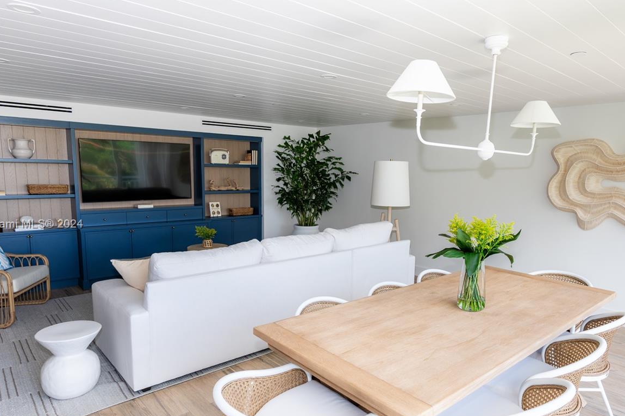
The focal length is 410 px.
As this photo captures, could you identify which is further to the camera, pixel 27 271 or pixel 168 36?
pixel 27 271

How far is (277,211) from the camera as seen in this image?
7325 mm

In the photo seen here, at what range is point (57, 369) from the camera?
2.68 m

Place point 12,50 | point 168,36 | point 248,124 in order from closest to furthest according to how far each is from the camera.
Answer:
1. point 168,36
2. point 12,50
3. point 248,124

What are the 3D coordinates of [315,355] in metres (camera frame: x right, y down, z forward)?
(0.02, 0.60, 1.63)

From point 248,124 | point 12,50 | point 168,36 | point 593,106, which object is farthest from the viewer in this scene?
point 248,124

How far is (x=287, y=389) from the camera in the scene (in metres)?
1.86

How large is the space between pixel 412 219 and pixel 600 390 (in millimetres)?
3757

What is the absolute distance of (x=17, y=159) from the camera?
500 centimetres

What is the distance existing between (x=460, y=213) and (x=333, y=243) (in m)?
2.32

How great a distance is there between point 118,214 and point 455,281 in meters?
4.50

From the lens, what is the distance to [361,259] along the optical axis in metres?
3.83

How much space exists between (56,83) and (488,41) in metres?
3.74

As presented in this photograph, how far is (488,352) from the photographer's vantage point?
1.63m

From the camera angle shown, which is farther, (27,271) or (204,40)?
(27,271)

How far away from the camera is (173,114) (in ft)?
19.9

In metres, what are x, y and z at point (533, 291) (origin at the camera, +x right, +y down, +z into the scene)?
(1.43, 0.54, 2.51)

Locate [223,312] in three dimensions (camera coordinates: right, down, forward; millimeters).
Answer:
(-637, 769, 3019)

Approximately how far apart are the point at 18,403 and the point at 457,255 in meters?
2.84

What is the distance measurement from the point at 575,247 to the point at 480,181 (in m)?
1.33

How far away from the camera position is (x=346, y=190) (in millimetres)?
6973

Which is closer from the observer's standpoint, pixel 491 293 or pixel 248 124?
pixel 491 293

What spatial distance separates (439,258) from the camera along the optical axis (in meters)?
5.56
